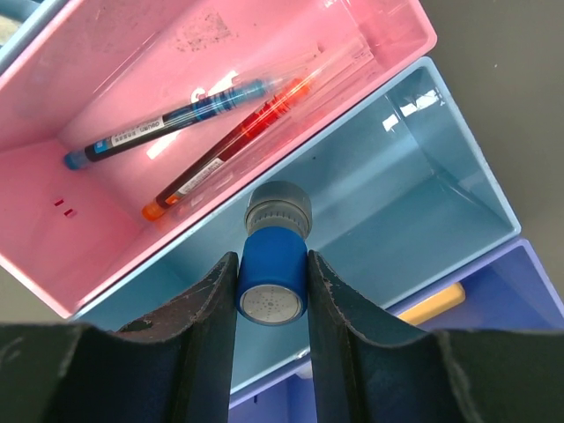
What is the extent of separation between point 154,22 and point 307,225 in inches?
4.23

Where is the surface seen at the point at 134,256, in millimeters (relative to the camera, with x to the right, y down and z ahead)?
(-58, 16, 136)

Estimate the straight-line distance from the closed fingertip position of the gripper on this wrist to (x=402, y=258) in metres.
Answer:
0.057

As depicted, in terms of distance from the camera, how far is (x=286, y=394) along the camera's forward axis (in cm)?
23.0

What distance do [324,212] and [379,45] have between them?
90mm

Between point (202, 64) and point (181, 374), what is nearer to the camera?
point (181, 374)

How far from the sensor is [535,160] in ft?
0.607

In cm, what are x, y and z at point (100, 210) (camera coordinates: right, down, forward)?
(-9.6, -0.2, 18.2)

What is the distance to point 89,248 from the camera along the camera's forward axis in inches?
6.35

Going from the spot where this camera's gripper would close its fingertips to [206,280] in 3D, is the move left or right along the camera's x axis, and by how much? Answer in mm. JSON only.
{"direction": "left", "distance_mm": 20}

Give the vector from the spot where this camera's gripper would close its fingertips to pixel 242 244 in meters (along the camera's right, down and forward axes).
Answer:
(-0.019, -0.002, 0.055)

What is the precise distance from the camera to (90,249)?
161mm

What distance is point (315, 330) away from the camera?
96mm

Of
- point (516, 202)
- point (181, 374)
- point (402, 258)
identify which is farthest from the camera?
point (516, 202)

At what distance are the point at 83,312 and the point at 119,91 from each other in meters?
0.106

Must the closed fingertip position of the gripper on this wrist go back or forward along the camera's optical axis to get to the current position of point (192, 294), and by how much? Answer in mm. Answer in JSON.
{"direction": "back", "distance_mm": 54}

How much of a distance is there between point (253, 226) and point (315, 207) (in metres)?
0.059

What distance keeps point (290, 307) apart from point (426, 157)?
11.0 centimetres

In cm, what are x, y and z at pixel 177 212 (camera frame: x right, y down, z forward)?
(-5.1, -0.1, 16.8)

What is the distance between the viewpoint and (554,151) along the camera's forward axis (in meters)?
0.183

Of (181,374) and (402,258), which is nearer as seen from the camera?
(181,374)

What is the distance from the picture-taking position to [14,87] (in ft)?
0.372

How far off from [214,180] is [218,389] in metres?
0.106

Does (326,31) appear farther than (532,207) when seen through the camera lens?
No

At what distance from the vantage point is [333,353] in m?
0.066

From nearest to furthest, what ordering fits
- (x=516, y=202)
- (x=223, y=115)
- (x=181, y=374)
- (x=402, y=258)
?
(x=181, y=374)
(x=402, y=258)
(x=223, y=115)
(x=516, y=202)

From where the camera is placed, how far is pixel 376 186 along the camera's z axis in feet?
0.617
